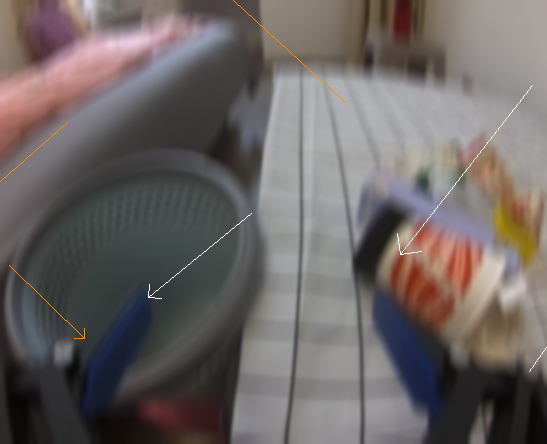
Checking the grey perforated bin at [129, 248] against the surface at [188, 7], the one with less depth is the grey perforated bin at [129, 248].
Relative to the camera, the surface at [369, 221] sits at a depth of 0.24 meters.
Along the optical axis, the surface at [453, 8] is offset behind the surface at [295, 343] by 0.75 meters.
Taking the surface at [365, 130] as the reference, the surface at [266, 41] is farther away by 1.37 meters.
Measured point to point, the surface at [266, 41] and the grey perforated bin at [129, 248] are 1.91 meters apart.
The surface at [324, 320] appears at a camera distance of 0.19 meters.
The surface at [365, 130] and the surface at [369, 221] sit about 0.19 meters from each other.
